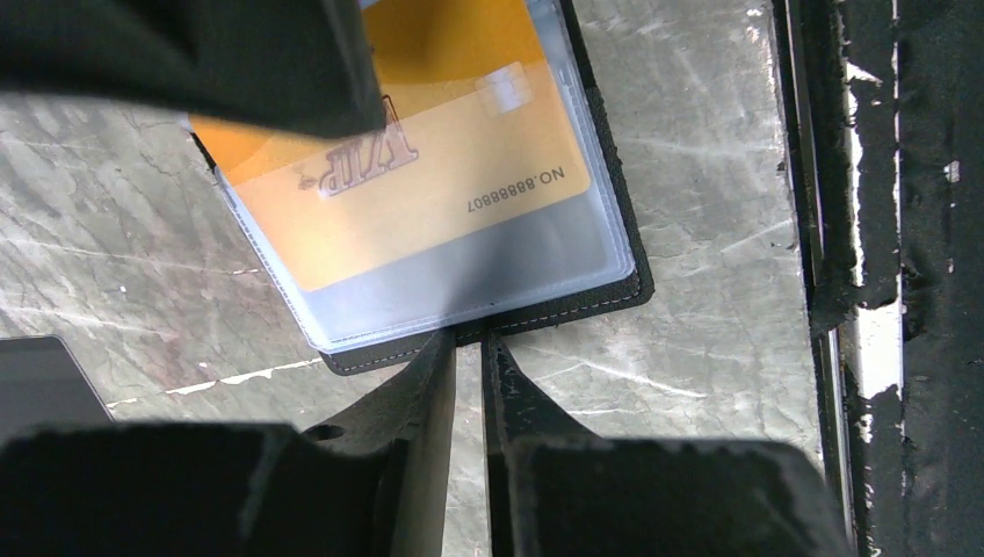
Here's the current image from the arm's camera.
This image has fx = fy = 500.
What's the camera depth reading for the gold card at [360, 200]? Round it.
13 centimetres
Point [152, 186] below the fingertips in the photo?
No
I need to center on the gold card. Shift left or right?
Left
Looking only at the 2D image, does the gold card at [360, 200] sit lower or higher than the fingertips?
Higher
